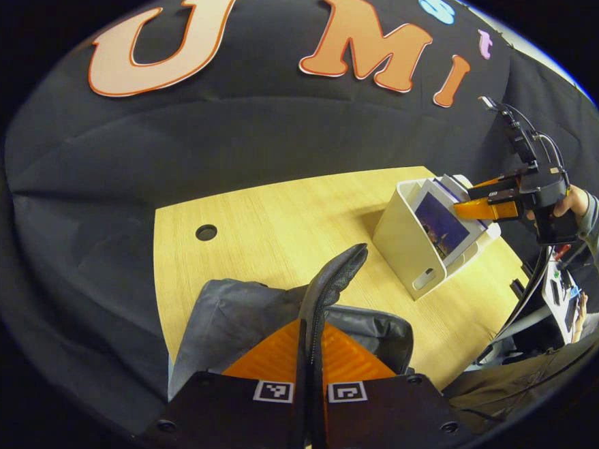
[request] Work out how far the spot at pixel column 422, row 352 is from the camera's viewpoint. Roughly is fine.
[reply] 0.36 m
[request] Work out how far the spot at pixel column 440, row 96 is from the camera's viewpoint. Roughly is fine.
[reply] 0.53 m
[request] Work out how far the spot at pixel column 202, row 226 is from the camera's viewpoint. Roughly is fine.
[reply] 0.56 m
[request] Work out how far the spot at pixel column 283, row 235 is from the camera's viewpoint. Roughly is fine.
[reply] 0.57 m
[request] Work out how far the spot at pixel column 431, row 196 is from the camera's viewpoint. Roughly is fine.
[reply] 0.41 m
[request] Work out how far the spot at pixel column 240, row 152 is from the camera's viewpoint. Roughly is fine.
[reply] 0.54 m
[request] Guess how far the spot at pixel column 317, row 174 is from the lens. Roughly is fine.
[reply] 0.75 m
